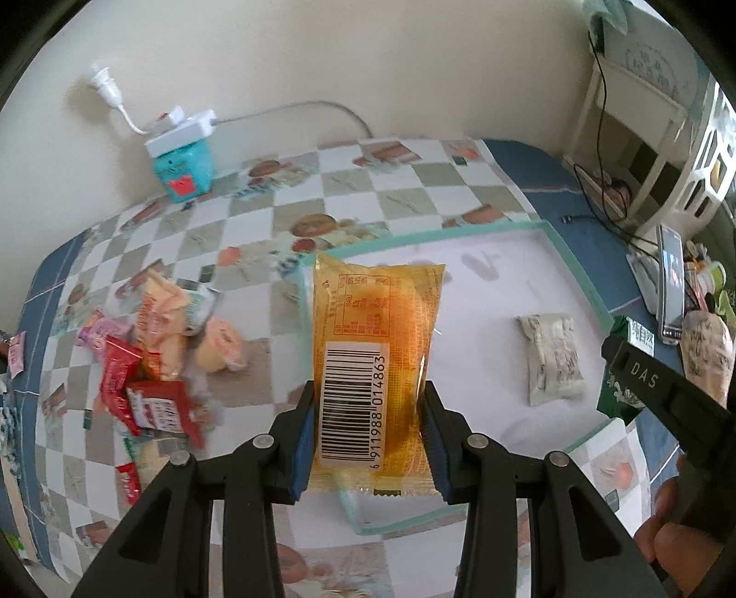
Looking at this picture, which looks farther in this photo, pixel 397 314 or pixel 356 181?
pixel 356 181

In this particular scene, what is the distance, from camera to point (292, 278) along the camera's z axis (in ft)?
0.902

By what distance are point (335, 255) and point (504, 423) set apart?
0.685 feet

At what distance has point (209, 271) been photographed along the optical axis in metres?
0.283

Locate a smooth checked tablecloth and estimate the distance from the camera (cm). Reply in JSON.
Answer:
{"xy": [382, 193], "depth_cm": 33.7}

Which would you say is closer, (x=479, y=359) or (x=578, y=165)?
(x=479, y=359)

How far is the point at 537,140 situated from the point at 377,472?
26.19 inches

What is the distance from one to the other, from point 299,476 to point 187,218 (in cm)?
40.7

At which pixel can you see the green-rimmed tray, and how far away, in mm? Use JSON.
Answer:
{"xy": [580, 272], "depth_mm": 247}

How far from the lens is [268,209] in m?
0.329

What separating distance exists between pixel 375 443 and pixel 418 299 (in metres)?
0.058

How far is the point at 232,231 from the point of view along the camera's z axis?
0.313m

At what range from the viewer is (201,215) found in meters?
0.336

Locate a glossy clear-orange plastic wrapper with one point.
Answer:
(376,350)

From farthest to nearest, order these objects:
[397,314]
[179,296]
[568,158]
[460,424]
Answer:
[568,158]
[179,296]
[397,314]
[460,424]

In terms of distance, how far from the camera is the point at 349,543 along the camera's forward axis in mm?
160

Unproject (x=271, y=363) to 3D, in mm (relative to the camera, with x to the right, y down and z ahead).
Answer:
(-82, 41, 232)

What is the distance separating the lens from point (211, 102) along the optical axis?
0.288 m

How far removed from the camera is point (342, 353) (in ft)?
0.330

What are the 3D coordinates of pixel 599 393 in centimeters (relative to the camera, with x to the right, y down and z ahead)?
(23.4, 7.7, 20.5)
